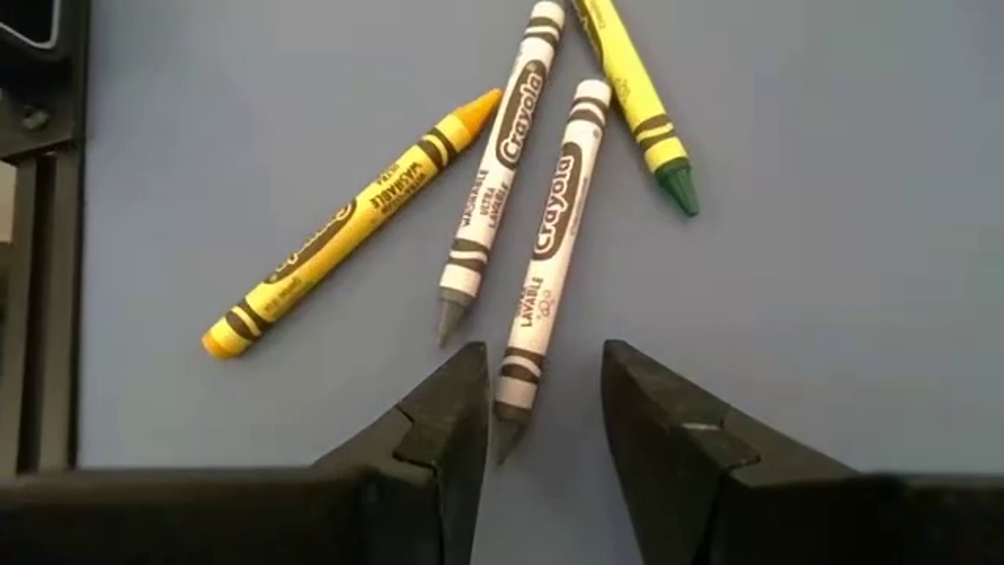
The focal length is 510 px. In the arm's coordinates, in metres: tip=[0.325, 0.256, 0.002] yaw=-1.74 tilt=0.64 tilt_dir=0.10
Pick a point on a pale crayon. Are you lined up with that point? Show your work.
Pale crayon: at (545, 236)
Where the gripper would land if it went straight down: (548, 366)
Error right in the image ≈ 0.000 m
Error up in the image ≈ 0.028 m
Image right, in the arm's axes = (cos(yaw), sin(yaw)) = (cos(-1.74), sin(-1.74)) = (-0.168, -0.986)
Image up, in the arm's axes = (-sin(yaw), cos(yaw)) = (0.986, -0.168)
Move = error right × image right + error up × image up = 0.000 × (-0.168, -0.986) + 0.028 × (0.986, -0.168) = (0.028, -0.005) m
Target = tip + move = (0.325, 0.256) + (0.028, -0.005) = (0.353, 0.251) m
Length of the move = √(0.028² + (-0.005)²) = 0.028 m
Lined up (within 0.02 m)? 0.028 ≥ 0.02, so no
